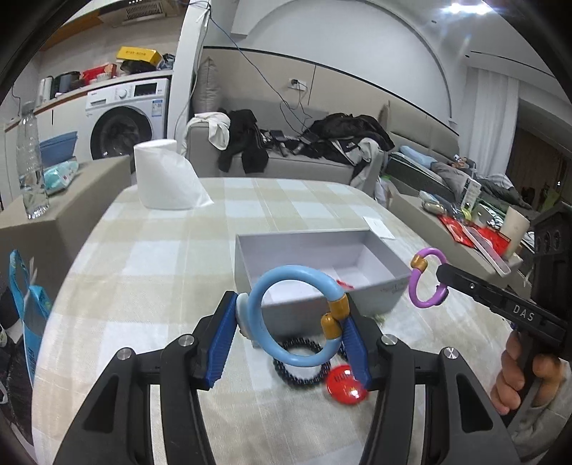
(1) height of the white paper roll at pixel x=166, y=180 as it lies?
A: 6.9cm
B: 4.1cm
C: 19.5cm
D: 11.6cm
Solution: D
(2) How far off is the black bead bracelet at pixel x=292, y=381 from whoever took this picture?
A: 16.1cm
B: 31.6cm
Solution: A
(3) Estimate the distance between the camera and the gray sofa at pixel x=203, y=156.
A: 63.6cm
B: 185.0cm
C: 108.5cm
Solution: C
